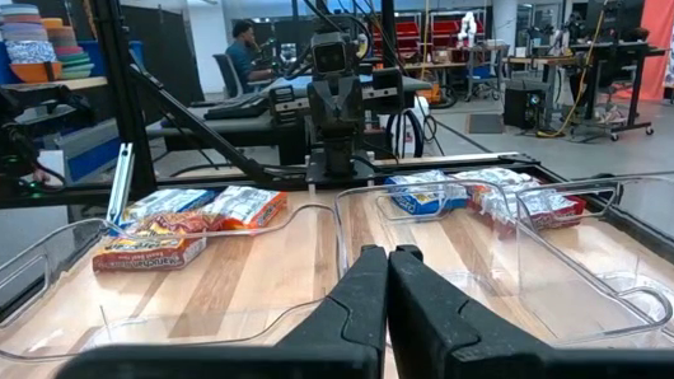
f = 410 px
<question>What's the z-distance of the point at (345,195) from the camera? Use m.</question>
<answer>about 0.70 m</answer>
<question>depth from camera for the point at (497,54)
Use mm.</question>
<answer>about 4440 mm</answer>
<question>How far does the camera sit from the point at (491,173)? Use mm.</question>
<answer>about 721 mm</answer>
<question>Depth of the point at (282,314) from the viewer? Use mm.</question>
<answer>about 398 mm</answer>
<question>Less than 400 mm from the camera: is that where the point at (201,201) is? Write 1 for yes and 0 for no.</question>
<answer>0</answer>
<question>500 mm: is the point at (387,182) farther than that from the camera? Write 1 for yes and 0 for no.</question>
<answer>1</answer>
